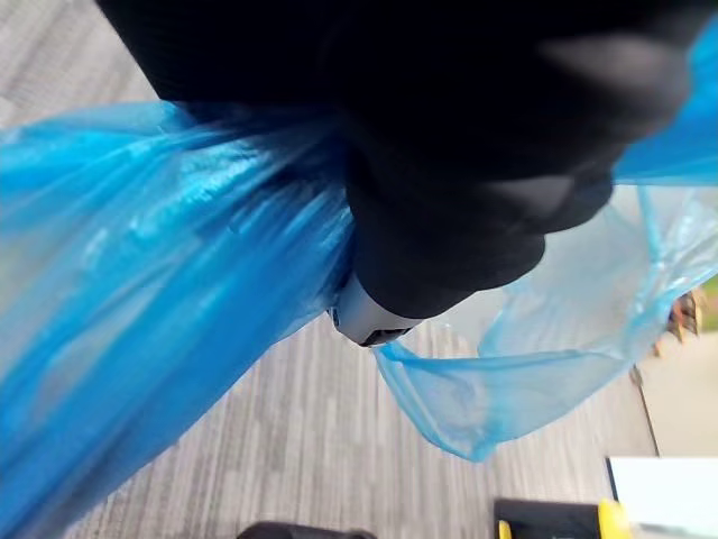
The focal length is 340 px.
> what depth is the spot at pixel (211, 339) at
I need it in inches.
4.4in
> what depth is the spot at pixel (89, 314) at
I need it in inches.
3.8in
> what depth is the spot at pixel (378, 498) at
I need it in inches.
37.1in
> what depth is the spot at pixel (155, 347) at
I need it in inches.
4.1in
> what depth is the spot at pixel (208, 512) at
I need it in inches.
25.4in
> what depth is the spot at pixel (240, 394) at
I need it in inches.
29.2in
